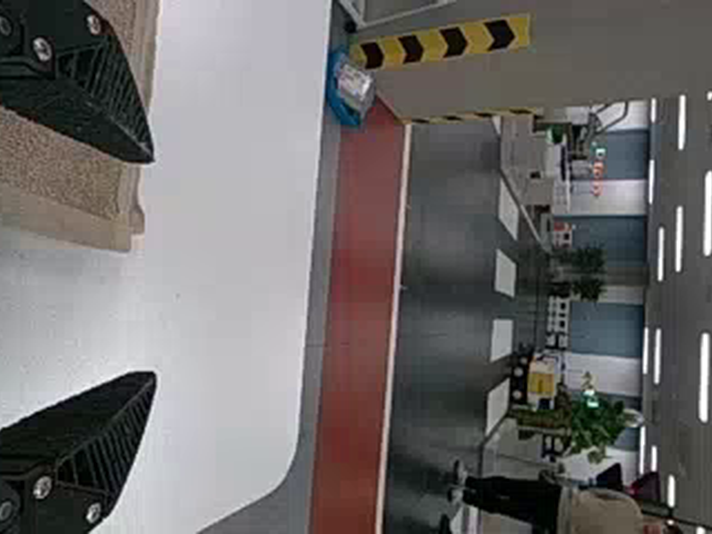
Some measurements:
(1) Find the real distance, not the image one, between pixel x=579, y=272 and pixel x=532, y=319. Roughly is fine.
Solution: 119 in
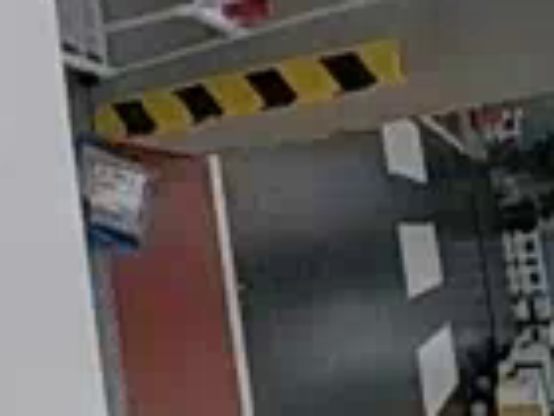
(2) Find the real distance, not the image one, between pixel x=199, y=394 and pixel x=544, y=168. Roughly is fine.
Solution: 457 in
